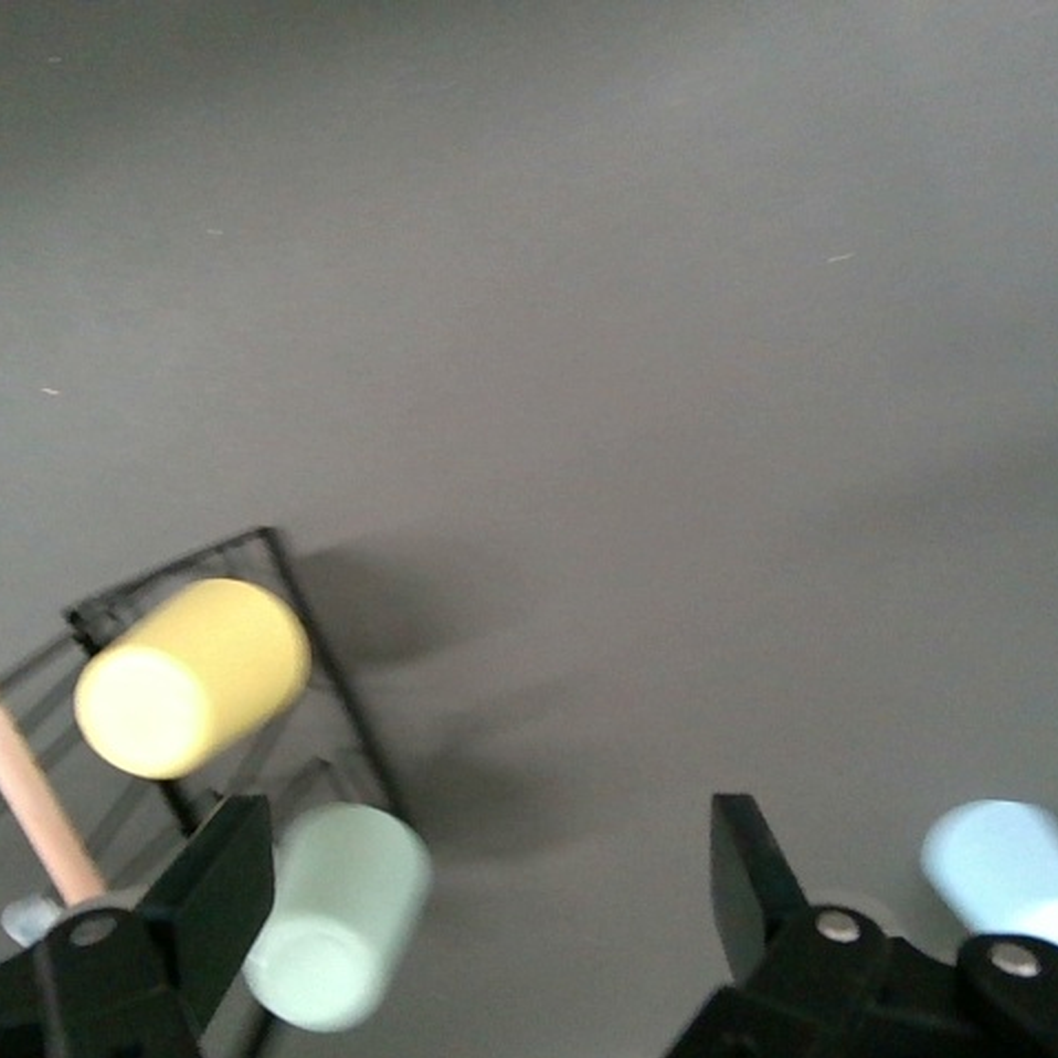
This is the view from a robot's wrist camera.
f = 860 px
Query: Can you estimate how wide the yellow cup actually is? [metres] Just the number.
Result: 0.069
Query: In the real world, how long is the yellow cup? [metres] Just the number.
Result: 0.117
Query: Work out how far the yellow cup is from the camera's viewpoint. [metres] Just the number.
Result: 0.349
